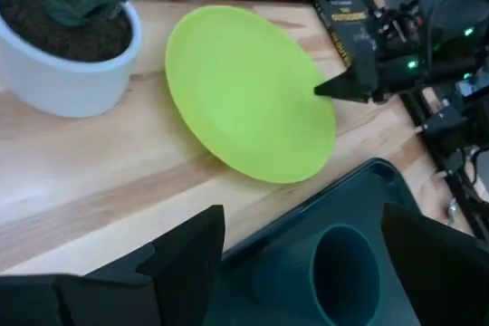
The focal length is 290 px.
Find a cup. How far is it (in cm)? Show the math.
Position in the image: (332, 289)
Endpoints: (253, 275), (378, 275)
Span in pixels = 378 - 253 = 125 px
Actual span ≈ 12.2 cm
Depth = focal length * actual span / span in pixels = 290 * 12.2 / 125 = 28.3 cm
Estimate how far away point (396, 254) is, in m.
0.095
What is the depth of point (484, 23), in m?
0.301
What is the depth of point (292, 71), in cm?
43.6
